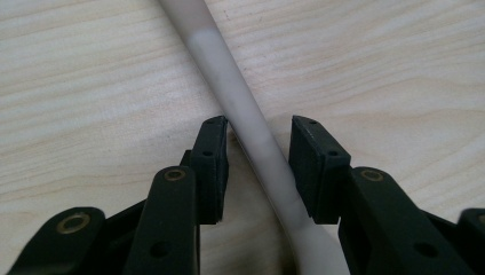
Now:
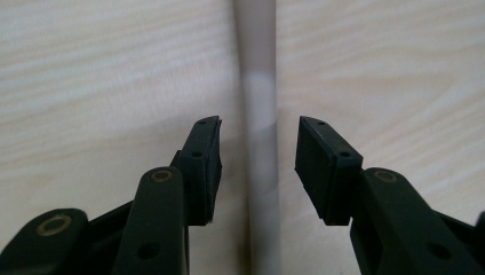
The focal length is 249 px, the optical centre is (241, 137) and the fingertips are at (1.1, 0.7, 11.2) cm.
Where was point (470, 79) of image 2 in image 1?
out of view
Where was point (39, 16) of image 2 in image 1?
[40, 46]
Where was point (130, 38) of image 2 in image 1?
[128, 68]
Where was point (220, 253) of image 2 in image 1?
out of view
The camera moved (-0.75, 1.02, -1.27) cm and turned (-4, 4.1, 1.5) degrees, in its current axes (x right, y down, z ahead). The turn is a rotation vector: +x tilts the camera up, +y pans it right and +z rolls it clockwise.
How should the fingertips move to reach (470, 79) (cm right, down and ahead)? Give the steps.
Match in image 1: out of view, so can't triangulate
Estimated depth ≈ 13.4 cm
Right of the camera ≈ 12.5 cm
Down from the camera ≈ -3.1 cm
From the fingertips = (right, down, depth) - fingertips = (12.5, -3.1, 13.4) - (1.1, 0.7, 11.2) = (11.4, -3.8, 2.2) cm
Is that point where the fingertips would close? no
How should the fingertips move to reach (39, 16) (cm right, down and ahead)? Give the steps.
Match in image 1: (40, 46)
Lens distortion: small
Without the rotation = (40, 46) rotated by (4, -4.1, -1.5) degrees = (-1, 25)
Disparity in x = -1 - 39 = -40 px
Pixels from centre = -1 - 241 = -242 px
Depth = (focal length · move right - pixels from centre · move ahead) / disparity = (249 · (-0.75) - (-242) · (-1.27)) / (-40) = (-186.75 - 307.34) / (-40) = -494.09 / (-40) = 12.4 cm
Right of the camera = (x - centre x) · depth / focal length = (39 - 241) · 12.4 / 249 = -10.1 cm
Down from the camera = (y - centre y) · depth / focal length = (16 - 137) · 12.4 / 249 = -6.0 cm
From the fingertips = (right, down, depth) - fingertips = (-10.1, -6.0, 12.4) - (1.1, 0.7, 11.2) = (-11.2, -6.7, 1.2) cm
Is that point where the fingertips would close? no
